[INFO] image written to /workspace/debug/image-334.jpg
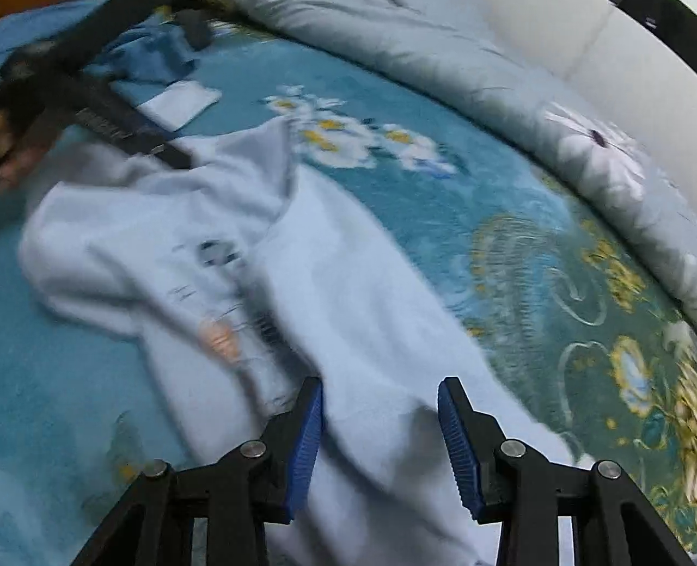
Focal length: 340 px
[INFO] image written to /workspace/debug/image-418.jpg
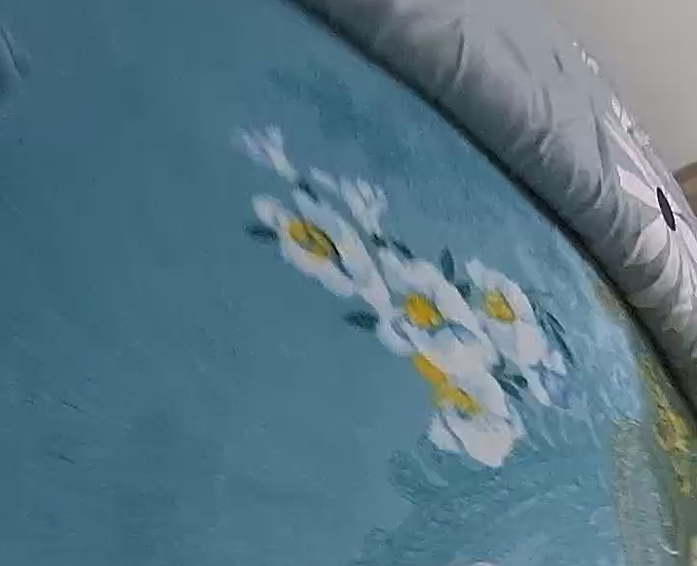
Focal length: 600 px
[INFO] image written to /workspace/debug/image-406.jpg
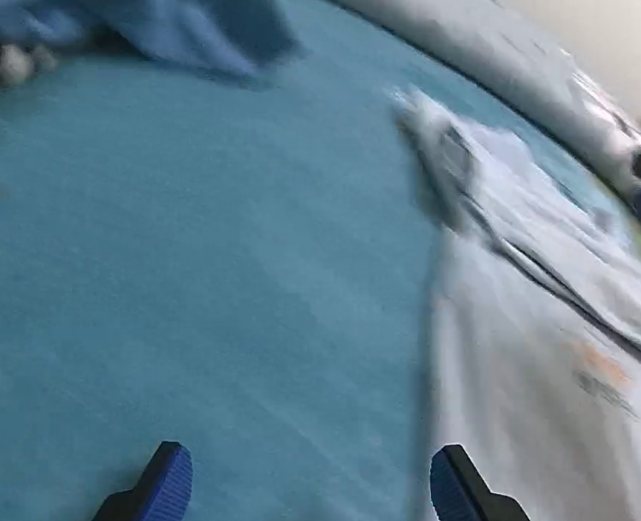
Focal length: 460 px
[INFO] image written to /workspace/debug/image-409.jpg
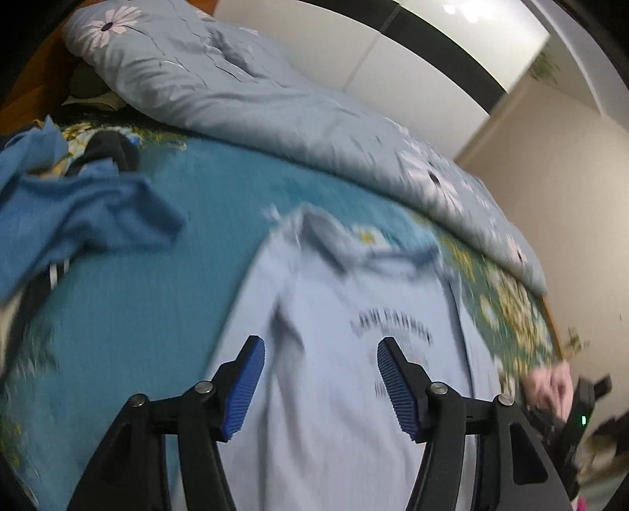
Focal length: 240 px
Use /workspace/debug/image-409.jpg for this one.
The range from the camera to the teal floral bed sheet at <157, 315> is 18.2 cm.
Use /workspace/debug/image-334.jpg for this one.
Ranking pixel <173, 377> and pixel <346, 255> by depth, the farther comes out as pixel <346, 255>.
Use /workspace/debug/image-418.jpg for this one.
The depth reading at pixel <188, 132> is 23.0 cm.
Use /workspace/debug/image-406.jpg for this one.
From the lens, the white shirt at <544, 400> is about 21.3 cm away.
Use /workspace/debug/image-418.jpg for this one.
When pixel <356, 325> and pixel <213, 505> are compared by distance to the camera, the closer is pixel <213, 505>.
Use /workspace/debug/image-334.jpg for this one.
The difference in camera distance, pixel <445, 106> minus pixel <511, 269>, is 17.8 cm.
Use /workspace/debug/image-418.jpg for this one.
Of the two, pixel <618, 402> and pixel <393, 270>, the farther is pixel <618, 402>.
